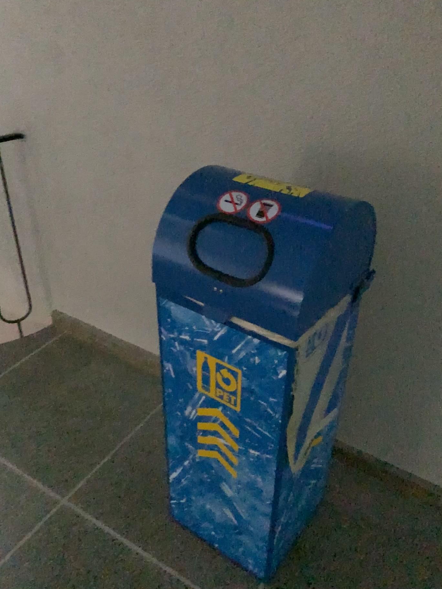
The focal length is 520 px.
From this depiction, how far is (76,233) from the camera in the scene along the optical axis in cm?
215

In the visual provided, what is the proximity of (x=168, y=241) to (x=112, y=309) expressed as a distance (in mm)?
1207

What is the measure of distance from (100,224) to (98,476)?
36.9 inches

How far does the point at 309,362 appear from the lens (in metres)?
1.12

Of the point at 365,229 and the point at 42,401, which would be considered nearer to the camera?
the point at 365,229

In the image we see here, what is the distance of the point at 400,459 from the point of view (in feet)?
5.69

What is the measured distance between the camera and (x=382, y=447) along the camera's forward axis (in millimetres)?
1758

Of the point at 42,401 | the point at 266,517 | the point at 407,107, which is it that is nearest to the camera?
the point at 407,107

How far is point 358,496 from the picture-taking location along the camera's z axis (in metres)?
1.72

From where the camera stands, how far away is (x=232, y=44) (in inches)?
54.6

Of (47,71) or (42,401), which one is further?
(42,401)

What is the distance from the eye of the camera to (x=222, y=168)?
1.27 m

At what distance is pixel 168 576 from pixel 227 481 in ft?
1.23

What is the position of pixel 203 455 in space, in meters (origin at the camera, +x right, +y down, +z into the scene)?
(-0.05, 0.43, 1.39)

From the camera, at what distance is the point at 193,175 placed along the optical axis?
45.9 inches

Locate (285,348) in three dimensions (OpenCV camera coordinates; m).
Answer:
(0.13, 0.11, 1.04)

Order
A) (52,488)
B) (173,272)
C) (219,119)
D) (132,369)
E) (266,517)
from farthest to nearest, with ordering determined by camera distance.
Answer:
(132,369)
(52,488)
(219,119)
(266,517)
(173,272)

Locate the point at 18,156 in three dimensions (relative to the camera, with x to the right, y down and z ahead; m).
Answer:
(-0.84, -0.58, 2.15)

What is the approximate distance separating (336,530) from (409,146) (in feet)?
3.82

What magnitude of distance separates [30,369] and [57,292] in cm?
40

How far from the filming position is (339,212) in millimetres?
1006

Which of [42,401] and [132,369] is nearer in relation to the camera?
[42,401]

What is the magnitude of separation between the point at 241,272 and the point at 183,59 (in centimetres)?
80
